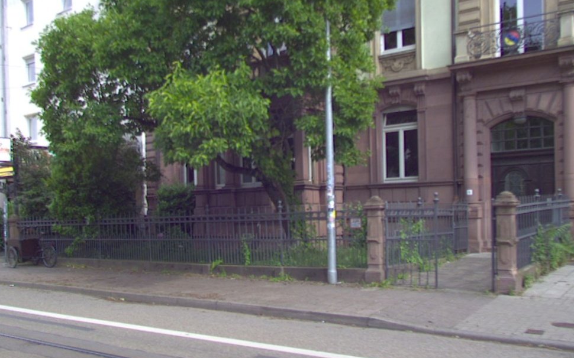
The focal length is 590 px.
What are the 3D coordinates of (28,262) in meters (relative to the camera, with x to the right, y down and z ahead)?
(-7.92, 2.47, 17.46)

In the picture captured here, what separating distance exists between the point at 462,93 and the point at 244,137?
24.9ft

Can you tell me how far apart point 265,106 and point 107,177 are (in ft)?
23.0

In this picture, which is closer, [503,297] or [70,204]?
[503,297]

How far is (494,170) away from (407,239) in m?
4.93

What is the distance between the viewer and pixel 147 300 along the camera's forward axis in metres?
11.4

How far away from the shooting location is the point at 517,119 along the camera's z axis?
1588cm

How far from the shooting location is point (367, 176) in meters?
18.4

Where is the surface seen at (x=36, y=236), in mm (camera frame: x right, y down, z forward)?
(-8599, 1900, 19626)

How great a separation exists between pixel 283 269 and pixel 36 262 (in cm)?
916

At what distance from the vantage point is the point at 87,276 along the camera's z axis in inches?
617

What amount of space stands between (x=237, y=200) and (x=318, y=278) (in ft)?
23.7

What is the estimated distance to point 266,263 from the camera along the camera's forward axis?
13553mm

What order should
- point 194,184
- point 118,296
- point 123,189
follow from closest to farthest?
point 118,296, point 123,189, point 194,184

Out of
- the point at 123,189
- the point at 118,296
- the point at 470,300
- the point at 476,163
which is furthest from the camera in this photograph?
the point at 123,189

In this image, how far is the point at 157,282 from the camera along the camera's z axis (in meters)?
14.1

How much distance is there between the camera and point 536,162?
15832mm

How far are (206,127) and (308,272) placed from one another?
3.79 m

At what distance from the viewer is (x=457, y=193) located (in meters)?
16.7

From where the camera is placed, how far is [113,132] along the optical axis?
13.8 metres

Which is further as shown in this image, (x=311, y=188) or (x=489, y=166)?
(x=311, y=188)

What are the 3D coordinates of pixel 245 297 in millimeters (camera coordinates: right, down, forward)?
(-809, 2245, 11323)

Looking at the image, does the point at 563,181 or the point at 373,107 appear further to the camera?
the point at 563,181
